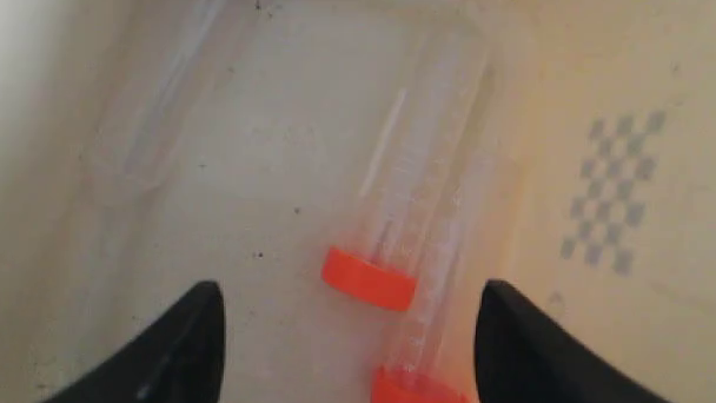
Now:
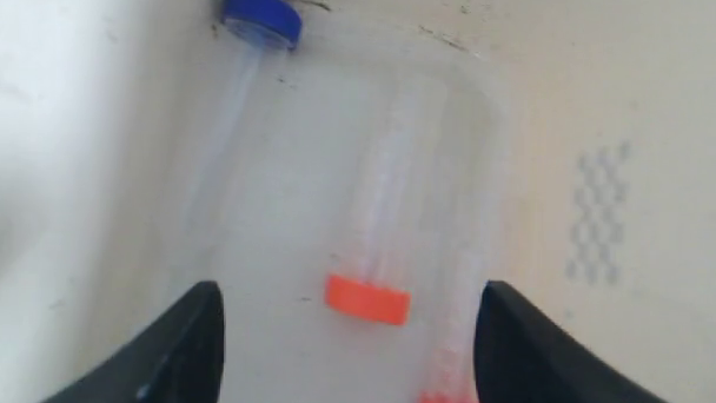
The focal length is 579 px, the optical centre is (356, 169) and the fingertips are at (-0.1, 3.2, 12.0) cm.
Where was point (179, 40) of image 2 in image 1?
out of view
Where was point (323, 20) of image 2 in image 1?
out of view
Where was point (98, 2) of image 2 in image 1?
out of view
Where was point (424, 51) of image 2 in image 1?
out of view
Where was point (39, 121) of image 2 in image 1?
out of view
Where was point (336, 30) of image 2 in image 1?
out of view
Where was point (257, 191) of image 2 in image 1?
[219, 132]
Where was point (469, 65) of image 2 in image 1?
[474, 10]
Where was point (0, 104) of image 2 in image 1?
out of view
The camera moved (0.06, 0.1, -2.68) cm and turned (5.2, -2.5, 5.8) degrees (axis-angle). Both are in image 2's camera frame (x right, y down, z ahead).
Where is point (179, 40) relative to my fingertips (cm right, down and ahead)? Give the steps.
Same point in image 1: out of view, so can't triangulate
Depth by eye ≈ 23.9 cm
Right of the camera = (x - centre x) · depth / focal length = (179 - 356) · 23.9 / 579 = -7.3 cm
Down from the camera = (y - centre y) · depth / focal length = (40 - 169) · 23.9 / 579 = -5.3 cm
From the fingertips = (right, down, depth) - fingertips = (-7.3, -5.3, 23.9) - (-0.1, 3.2, 12.0) = (-7.2, -8.5, 11.9) cm
Is that point where the fingertips would close? no
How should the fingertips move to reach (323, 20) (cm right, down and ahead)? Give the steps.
Same point in image 1: out of view, so can't triangulate
Depth by eye ≈ 24.5 cm
Right of the camera = (x - centre x) · depth / focal length = (323 - 356) · 24.5 / 579 = -1.4 cm
Down from the camera = (y - centre y) · depth / focal length = (20 - 169) · 24.5 / 579 = -6.3 cm
From the fingertips = (right, down, depth) - fingertips = (-1.4, -6.3, 24.5) - (-0.1, 3.2, 12.0) = (-1.3, -9.5, 12.5) cm
Is that point where the fingertips would close? no
